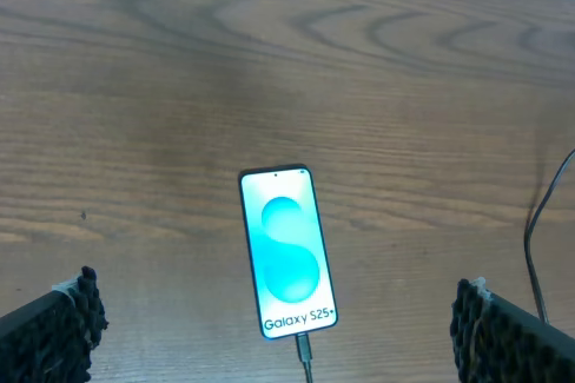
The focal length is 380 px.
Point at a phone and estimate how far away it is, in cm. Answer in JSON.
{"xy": [292, 282], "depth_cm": 36.2}
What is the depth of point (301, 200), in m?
0.385
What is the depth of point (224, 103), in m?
0.406
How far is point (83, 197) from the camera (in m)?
0.348
